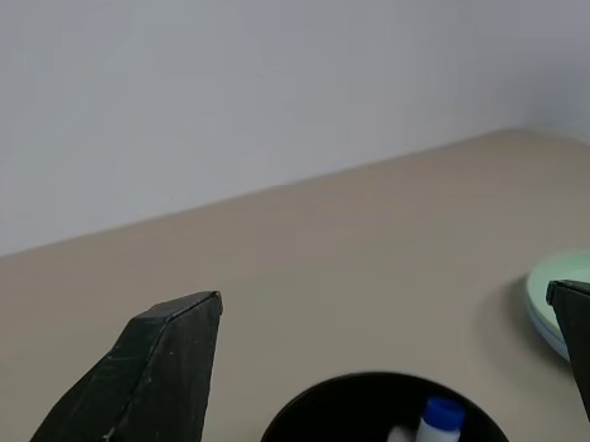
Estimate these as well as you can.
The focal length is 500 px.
Q1. depth check: the spot at x=95, y=399 vs the spot at x=415, y=324, which is farther
Tell me briefly.
A1. The spot at x=415, y=324 is more distant.

Q2. What distance is the spot at x=334, y=383 from the camera at? No need to be exact. Tell me briefly.
A2. Looks like 16cm.

Q3. Please give distance of the spot at x=415, y=324 from the spot at x=95, y=399. No need to be exact. Tell me briefly.
A3. 36cm or so.

Q4. What's the camera's distance to the spot at x=493, y=437? No need to be exact. Tell me briefly.
A4. I'd say 17cm.

Q5. If I drew a straight line from the spot at x=503, y=379 to the spot at x=213, y=296, how long would it be? No need to be exact. Tell me briefly.
A5. I'd say 29cm.

Q6. what is distance of the spot at x=456, y=341 to the camera
No need to be exact. Tell me briefly.
A6. 37cm from the camera.

